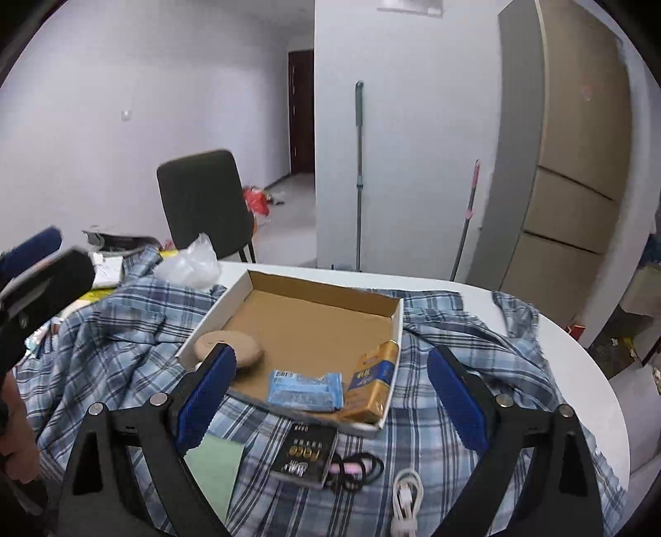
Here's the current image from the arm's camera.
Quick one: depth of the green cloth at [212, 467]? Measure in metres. roughly 0.178 m
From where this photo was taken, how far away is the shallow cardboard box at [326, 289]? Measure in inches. roughly 14.2 in
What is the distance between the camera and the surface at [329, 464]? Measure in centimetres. roughly 17.8 cm
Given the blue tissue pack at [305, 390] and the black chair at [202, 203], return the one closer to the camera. the blue tissue pack
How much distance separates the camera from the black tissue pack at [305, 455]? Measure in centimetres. roughly 18.1 cm
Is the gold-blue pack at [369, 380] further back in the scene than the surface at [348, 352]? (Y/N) N
